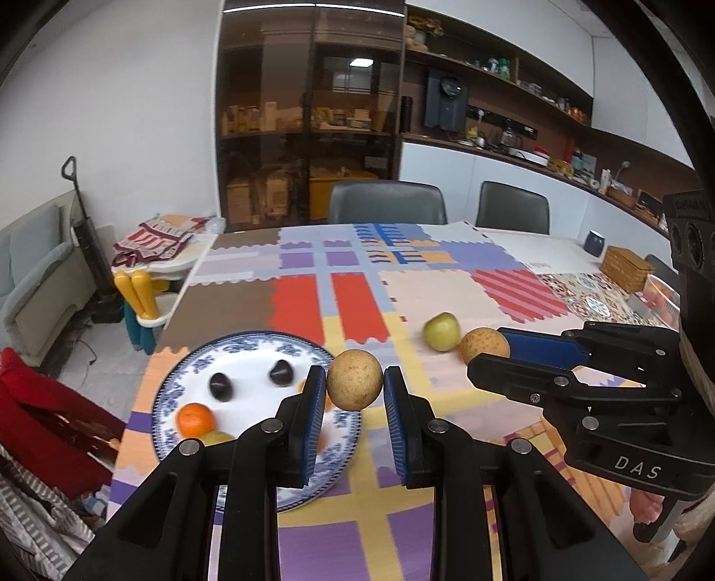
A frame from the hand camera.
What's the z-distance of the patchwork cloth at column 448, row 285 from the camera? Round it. The camera is 0.49 m from the patchwork cloth at column 448, row 285.
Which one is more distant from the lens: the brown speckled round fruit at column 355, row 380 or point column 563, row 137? Point column 563, row 137 is the more distant one.
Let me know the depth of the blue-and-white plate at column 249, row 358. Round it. Somewhere near 0.31 m.
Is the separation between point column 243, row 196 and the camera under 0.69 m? no
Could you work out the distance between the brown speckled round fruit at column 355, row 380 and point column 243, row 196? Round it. Best guess: 1.37 m.
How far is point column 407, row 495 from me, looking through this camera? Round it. It's roughly 0.19 m from the lens.
